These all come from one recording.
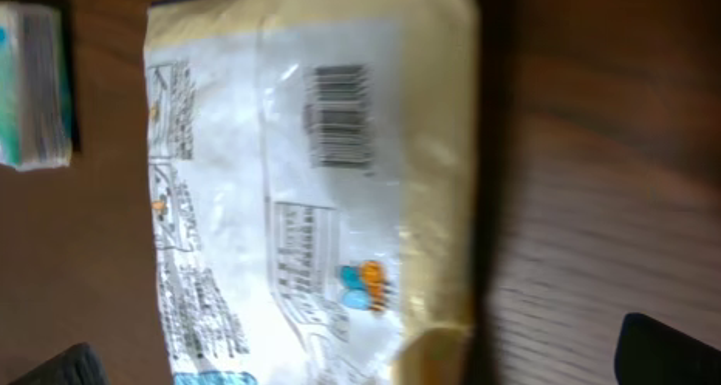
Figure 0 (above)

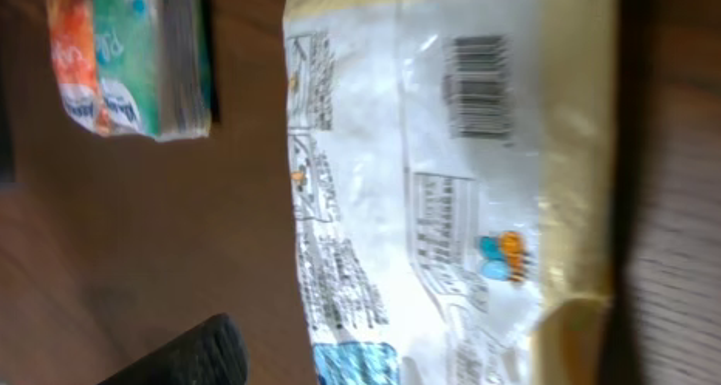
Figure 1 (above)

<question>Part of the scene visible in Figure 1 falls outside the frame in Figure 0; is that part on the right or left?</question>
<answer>left</answer>
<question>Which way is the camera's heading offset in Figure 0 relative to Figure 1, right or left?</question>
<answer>right</answer>
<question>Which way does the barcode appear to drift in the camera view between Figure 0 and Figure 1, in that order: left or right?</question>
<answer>right</answer>
